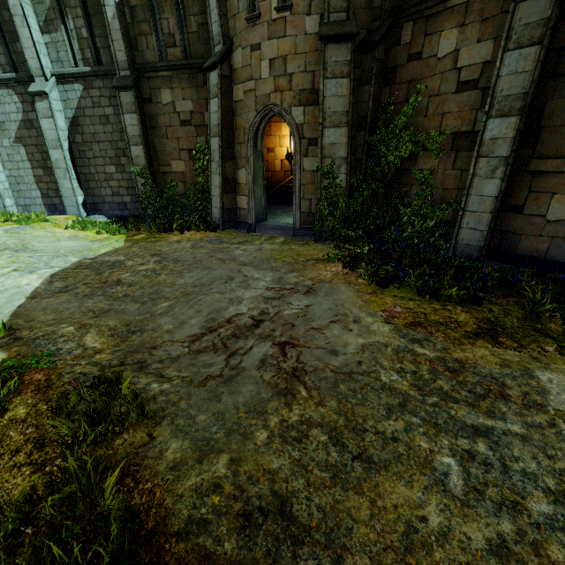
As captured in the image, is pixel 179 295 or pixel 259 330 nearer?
pixel 259 330

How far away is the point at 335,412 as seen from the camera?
3.03 metres

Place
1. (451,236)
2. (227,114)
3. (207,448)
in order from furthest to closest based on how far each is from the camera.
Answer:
(227,114)
(451,236)
(207,448)

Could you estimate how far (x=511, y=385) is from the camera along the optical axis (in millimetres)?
3271

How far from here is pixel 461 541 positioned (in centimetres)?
202

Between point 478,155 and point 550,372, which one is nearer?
point 550,372

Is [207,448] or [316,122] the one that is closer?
[207,448]

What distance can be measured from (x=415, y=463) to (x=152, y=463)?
7.37 ft

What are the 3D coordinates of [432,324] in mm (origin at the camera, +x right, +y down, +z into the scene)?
(2357, 660, 4449)

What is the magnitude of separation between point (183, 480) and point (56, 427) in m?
1.41

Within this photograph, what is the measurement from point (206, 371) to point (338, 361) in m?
1.71

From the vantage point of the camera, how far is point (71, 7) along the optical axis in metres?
10.5

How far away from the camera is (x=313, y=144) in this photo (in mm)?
8727

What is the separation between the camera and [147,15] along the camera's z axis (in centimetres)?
1034

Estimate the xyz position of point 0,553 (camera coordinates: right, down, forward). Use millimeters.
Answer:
(-1590, 1531, 1593)

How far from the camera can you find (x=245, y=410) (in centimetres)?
298

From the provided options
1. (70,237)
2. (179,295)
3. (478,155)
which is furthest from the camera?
(70,237)

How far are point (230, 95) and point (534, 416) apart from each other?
11.0 m

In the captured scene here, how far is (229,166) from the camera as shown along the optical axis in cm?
1027

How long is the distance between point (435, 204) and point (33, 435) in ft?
28.6

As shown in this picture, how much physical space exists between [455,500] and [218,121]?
35.6 ft

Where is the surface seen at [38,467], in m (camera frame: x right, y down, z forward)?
(-1.90, 1.44, 2.20)

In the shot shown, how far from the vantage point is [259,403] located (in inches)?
121
